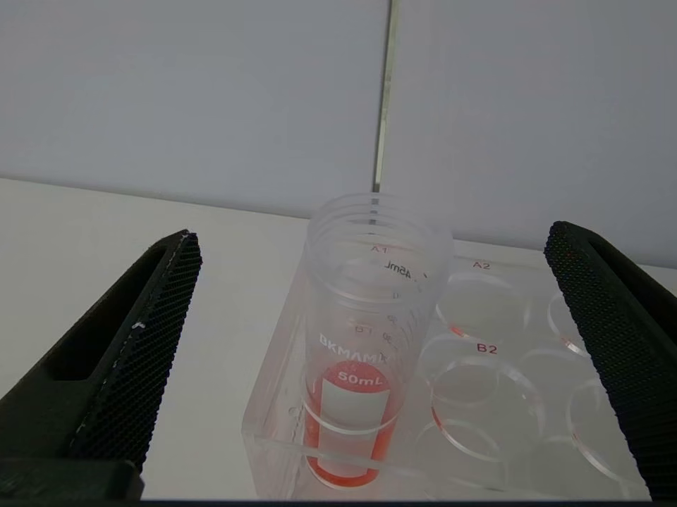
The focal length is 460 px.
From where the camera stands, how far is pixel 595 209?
25.8 cm

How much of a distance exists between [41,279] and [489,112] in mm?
254

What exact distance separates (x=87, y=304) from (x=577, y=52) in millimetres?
267

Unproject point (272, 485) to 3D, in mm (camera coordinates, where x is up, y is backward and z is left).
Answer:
(-82, -160, 23)

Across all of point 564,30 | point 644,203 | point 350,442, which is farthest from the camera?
point 644,203

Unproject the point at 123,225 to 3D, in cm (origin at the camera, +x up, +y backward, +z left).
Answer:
(1.7, -28.4, 13.4)

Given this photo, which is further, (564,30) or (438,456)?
(564,30)

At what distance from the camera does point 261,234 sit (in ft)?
0.928

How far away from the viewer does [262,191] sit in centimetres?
29.0

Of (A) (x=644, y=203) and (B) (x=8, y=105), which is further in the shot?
(B) (x=8, y=105)

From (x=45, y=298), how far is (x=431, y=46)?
232 millimetres

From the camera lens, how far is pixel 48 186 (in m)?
0.315

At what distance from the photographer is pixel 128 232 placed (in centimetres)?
28.0

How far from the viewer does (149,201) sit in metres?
0.304

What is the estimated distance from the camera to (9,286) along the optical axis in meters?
0.244

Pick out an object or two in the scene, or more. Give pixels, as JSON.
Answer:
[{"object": "clear tube", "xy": [362, 338]}]

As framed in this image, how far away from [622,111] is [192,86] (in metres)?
0.218

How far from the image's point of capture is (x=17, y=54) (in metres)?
0.253
